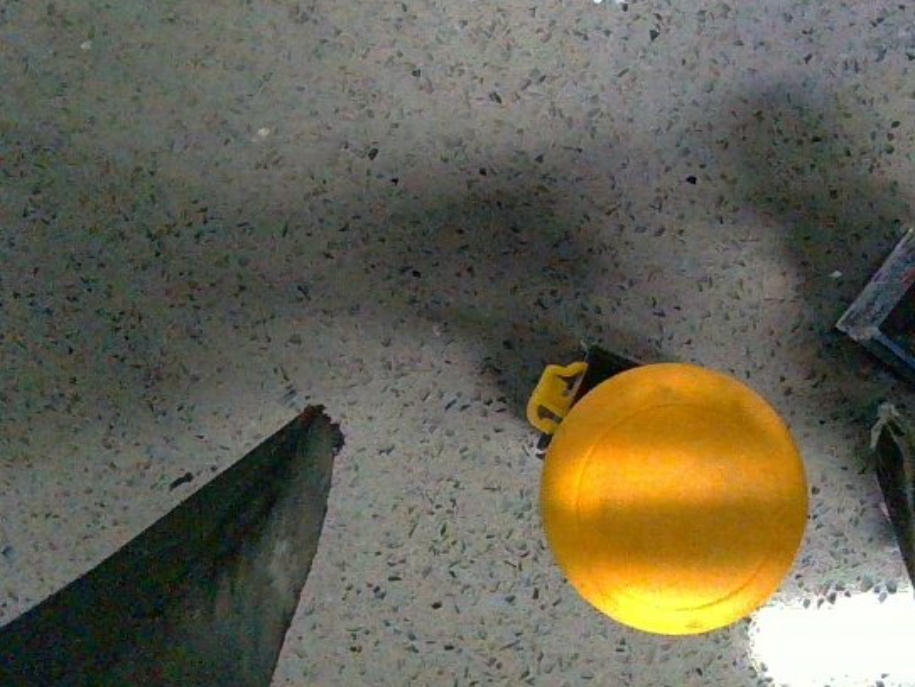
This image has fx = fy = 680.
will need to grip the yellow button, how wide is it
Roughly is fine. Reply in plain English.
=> Just about 0.04 m.
